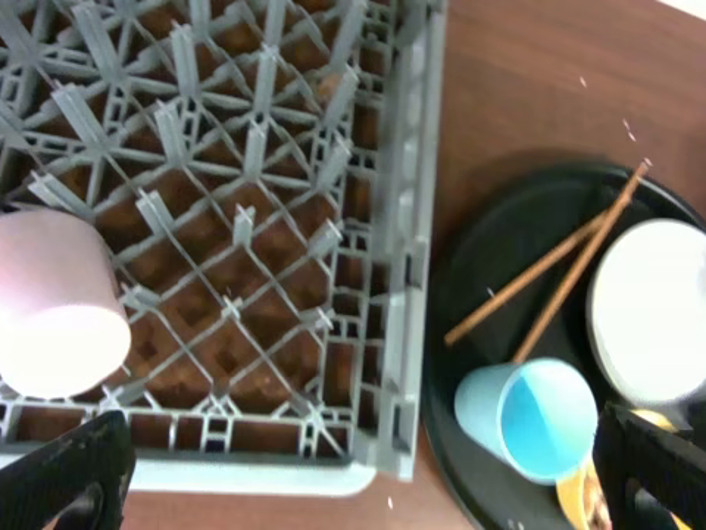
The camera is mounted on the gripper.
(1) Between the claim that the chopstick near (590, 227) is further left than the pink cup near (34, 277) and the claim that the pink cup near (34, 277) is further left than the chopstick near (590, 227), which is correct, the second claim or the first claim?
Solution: the second claim
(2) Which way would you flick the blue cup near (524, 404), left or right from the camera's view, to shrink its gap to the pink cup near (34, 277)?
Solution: left
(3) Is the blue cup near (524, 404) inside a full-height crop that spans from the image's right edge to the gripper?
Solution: yes
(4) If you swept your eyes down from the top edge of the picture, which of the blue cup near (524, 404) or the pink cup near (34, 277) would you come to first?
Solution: the pink cup
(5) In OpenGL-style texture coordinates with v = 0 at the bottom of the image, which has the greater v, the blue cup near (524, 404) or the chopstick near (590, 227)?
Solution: the chopstick
